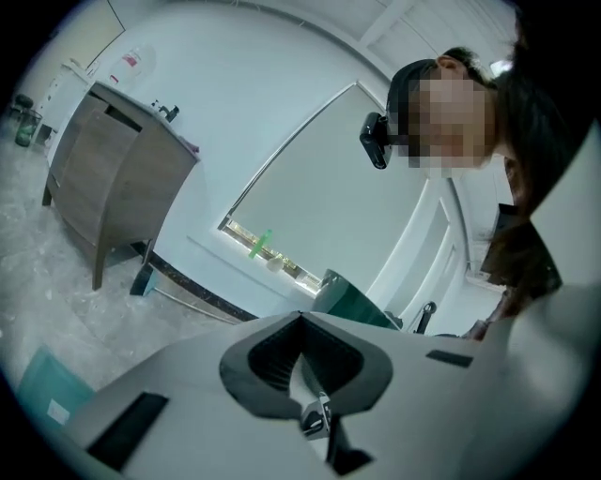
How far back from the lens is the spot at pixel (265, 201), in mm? 1034 mm
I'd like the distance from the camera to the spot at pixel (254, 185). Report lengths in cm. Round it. 100 cm
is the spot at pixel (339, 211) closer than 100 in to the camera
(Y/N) Y
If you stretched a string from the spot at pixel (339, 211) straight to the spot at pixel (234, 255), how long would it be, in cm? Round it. 91 cm
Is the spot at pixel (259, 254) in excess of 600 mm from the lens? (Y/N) Y
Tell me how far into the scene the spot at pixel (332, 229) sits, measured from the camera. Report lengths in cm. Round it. 121 cm
